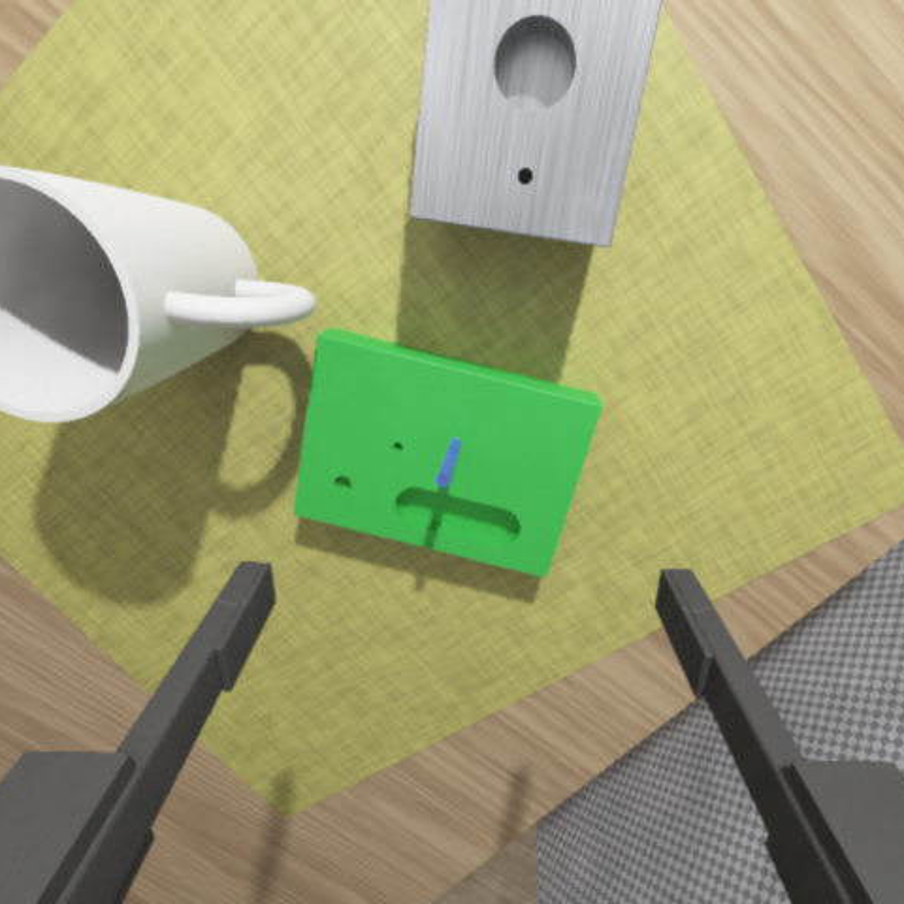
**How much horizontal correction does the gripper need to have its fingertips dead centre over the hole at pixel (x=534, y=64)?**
13.8 cm.

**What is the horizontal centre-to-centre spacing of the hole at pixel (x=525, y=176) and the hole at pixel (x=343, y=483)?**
15.3 cm.

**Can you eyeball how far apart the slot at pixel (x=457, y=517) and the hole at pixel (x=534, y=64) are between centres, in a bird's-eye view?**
17.9 cm.

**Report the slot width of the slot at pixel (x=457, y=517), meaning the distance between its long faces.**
2.1 cm.

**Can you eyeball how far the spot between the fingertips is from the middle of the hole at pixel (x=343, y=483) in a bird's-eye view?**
7.5 cm.

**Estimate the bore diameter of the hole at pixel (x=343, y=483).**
0.8 cm.

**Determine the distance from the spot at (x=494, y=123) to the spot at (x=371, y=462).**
14.8 cm.

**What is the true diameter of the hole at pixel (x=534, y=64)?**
2.6 cm.

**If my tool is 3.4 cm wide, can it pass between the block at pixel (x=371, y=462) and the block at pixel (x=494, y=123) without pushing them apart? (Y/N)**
Y.

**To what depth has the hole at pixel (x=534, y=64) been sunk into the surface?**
1.7 cm.

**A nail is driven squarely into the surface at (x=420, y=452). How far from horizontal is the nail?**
90 deg.

